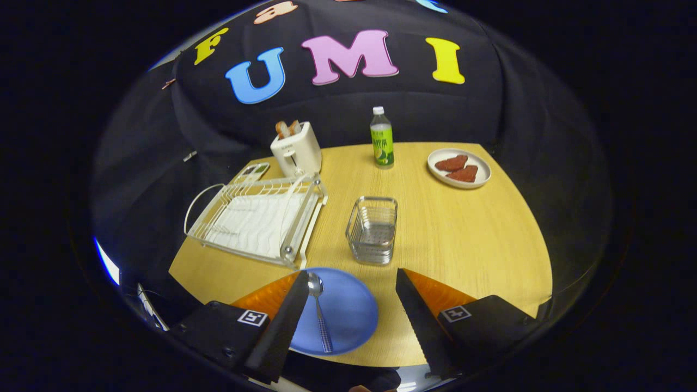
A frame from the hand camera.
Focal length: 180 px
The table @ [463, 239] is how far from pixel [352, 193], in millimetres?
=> Best guess: 305 mm.
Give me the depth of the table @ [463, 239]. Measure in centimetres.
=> That's 30.2 cm.
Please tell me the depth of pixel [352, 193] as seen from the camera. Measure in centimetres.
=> Roughly 47.7 cm from the viewpoint.
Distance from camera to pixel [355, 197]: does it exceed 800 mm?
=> no
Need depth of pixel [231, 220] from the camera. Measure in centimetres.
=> Its depth is about 48.2 cm.
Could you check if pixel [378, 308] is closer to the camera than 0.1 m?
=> no
